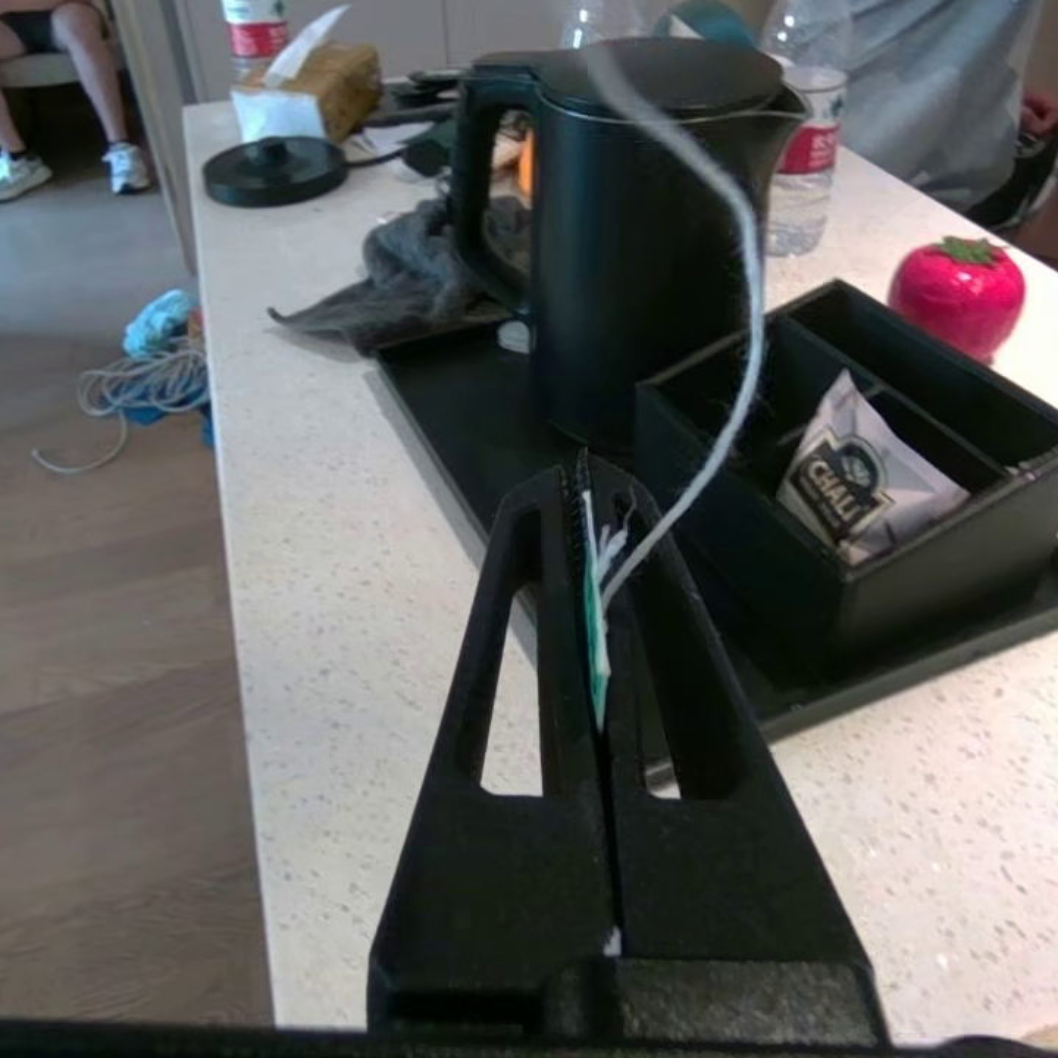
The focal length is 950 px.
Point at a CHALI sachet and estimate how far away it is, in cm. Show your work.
Position in the image: (854, 478)
Edges: (816, 521), (900, 438)
Span in the image = √((900 − 816)² + (521 − 438)²) = 118 px
Physical span ≈ 4.7 cm
Distance = focal length × physical span / span in the image = 950 × 4.7 / 118 = 37.8 cm
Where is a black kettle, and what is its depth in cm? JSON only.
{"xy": [641, 221], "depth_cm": 45.2}
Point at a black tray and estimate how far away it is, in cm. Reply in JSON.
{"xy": [1038, 603], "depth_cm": 41.8}
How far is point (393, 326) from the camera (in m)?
0.635
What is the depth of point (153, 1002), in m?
1.155
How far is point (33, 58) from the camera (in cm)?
313.6
